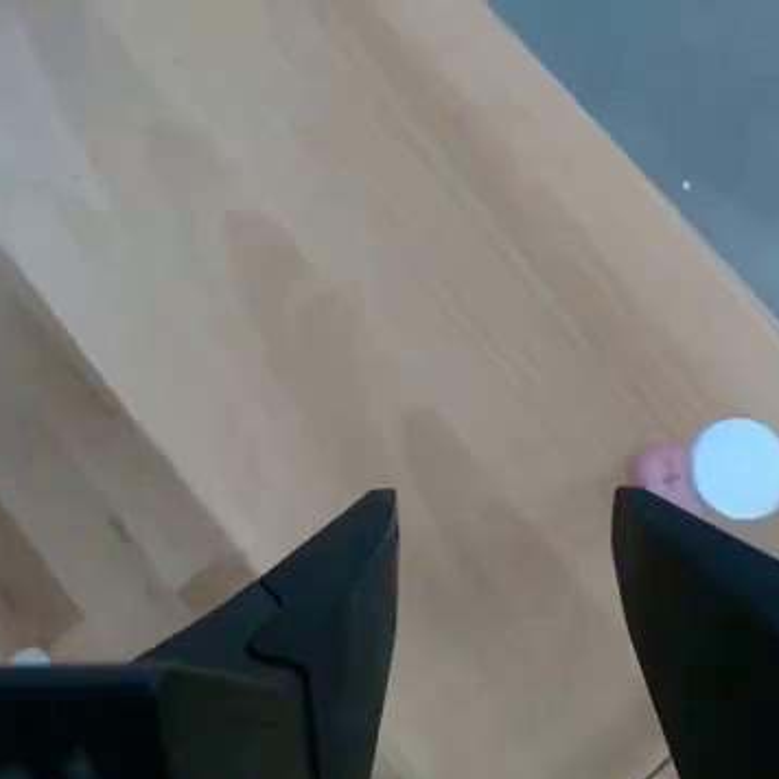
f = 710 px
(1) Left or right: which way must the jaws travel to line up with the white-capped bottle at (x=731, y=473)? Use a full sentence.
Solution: Compared with the jaws, the white-capped bottle at (x=731, y=473) is off to the right.
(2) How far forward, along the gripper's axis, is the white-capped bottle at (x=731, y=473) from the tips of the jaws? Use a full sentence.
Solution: The fingertips would draw level with the white-capped bottle at (x=731, y=473) after a forward move of 2.9 inches.
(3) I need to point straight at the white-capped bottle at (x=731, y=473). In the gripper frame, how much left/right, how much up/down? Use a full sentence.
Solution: In the gripper's frame, pointing the fingers straight at the white-capped bottle at (x=731, y=473) calls for a shift of 2.5 inches right and 1.2 inches down.
